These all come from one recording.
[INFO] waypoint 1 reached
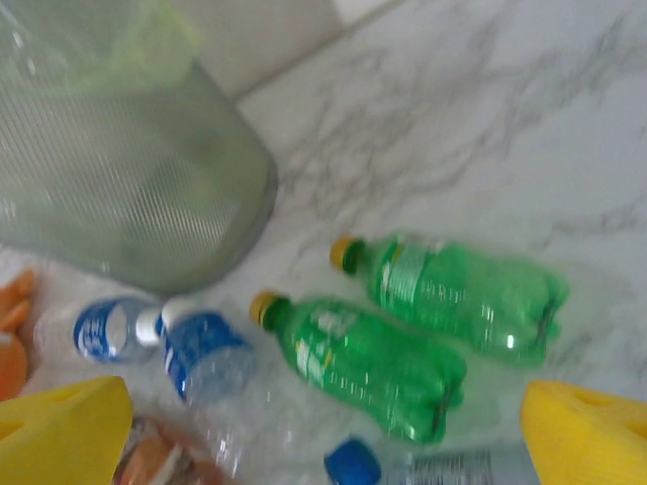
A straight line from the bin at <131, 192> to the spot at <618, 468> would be 298 mm long.
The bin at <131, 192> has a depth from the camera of 285 mm.
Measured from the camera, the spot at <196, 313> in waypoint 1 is 315 mm away.
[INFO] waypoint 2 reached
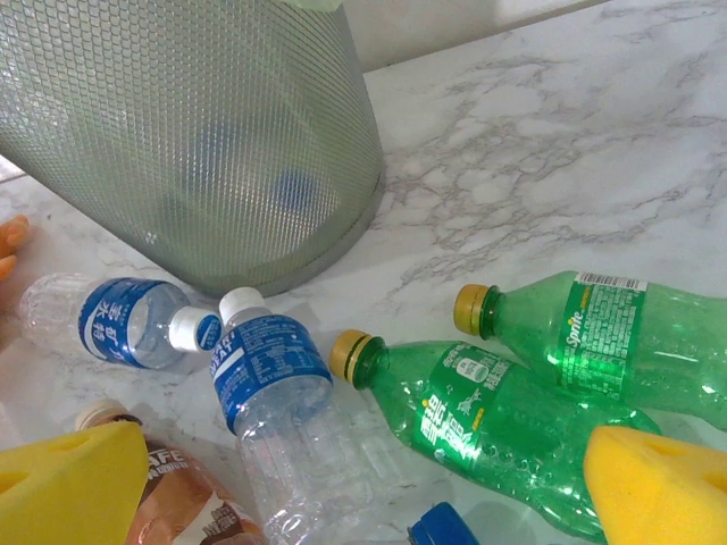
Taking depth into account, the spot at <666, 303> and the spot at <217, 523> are 231 mm apart.
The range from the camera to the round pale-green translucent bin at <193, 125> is 214 mm.
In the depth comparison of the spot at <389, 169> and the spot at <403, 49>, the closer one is the spot at <389, 169>.
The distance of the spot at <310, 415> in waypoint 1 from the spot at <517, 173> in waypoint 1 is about 240 mm.
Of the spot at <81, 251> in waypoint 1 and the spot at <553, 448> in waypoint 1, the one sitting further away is the spot at <81, 251> in waypoint 1.
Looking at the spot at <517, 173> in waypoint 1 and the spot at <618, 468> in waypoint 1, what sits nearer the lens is the spot at <618, 468> in waypoint 1.
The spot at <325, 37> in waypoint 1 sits 486 mm from the camera.
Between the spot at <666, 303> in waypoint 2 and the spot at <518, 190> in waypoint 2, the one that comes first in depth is the spot at <666, 303> in waypoint 2.
